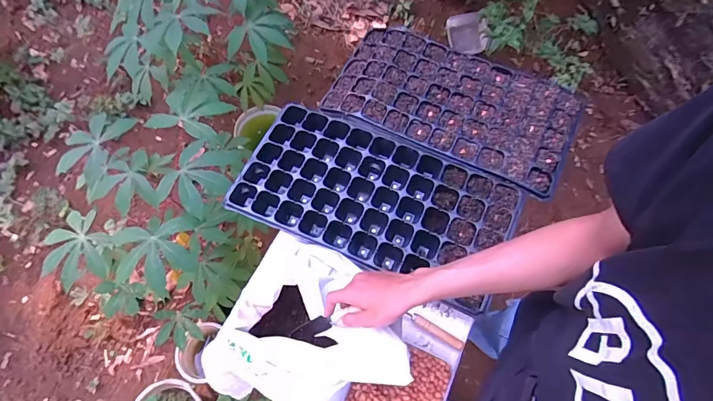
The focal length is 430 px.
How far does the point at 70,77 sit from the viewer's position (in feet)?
5.896

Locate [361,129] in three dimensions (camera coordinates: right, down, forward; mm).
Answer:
(11, -151, 907)

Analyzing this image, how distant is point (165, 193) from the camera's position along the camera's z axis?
967 millimetres

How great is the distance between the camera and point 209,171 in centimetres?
94.8

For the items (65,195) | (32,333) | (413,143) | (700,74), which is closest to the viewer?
(413,143)

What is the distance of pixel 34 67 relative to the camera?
5.905 ft

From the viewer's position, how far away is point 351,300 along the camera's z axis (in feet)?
1.937

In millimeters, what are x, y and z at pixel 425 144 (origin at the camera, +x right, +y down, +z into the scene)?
(143, -117, 889)

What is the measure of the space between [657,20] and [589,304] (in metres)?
2.141

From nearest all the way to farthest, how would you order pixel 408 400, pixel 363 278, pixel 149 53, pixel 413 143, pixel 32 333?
pixel 363 278 < pixel 408 400 < pixel 413 143 < pixel 149 53 < pixel 32 333

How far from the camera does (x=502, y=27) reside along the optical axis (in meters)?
1.295

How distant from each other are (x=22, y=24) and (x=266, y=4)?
128.9cm

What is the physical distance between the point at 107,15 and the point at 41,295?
119.7cm

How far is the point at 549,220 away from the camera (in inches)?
71.81

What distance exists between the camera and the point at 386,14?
2.109 metres

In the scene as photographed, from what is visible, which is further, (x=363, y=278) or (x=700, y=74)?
(x=700, y=74)

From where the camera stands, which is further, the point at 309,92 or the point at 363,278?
the point at 309,92

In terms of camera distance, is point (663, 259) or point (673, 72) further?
point (673, 72)

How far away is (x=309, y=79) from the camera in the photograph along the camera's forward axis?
1873 mm

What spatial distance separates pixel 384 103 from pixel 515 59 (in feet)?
4.482

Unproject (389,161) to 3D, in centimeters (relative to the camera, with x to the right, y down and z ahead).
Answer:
(6.7, -8.1, 87.3)

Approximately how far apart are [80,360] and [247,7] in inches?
48.19

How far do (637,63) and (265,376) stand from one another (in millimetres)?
2183
